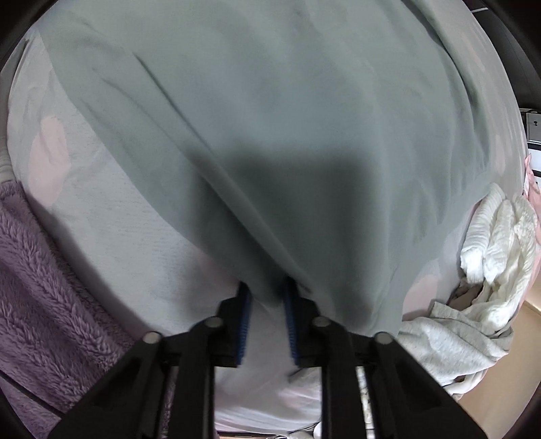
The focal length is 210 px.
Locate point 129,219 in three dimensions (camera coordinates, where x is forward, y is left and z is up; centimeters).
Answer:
(10.5, 8.3, 0.5)

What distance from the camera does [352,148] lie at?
9.5cm

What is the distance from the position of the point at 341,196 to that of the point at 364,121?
4.4cm

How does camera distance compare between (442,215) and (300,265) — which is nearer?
(300,265)

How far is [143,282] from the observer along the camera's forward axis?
0.116 m

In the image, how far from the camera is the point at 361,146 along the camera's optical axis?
0.314ft

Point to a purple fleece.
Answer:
(44,287)

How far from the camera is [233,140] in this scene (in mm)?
86

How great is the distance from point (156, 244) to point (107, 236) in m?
0.037

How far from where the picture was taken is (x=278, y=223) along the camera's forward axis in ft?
0.334

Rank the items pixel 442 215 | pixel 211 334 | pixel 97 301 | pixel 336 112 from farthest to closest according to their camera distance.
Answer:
pixel 442 215 → pixel 97 301 → pixel 336 112 → pixel 211 334

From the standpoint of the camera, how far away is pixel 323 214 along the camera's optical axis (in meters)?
0.105

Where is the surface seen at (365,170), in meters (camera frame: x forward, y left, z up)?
(0.100, -0.052, 0.031)

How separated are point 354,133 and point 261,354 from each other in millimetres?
168

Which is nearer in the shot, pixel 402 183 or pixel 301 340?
pixel 301 340

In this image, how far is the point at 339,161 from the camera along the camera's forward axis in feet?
0.318

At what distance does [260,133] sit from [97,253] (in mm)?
128

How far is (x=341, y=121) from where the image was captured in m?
0.090
